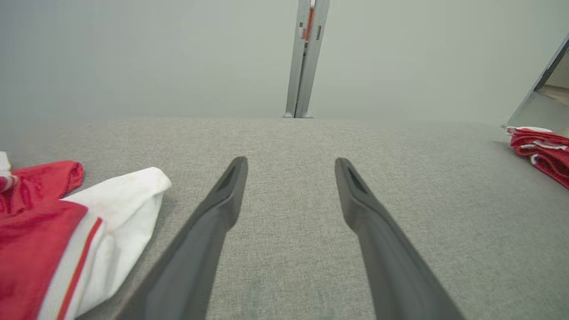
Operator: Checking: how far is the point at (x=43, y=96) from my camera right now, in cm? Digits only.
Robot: 55.9
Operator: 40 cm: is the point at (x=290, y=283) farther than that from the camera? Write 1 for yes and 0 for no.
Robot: 0
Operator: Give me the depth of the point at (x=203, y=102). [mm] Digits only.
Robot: 652
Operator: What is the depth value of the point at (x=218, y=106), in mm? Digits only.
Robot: 669
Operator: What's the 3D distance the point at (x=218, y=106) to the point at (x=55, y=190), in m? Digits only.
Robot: 0.505
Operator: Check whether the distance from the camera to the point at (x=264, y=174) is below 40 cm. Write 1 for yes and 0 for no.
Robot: 1
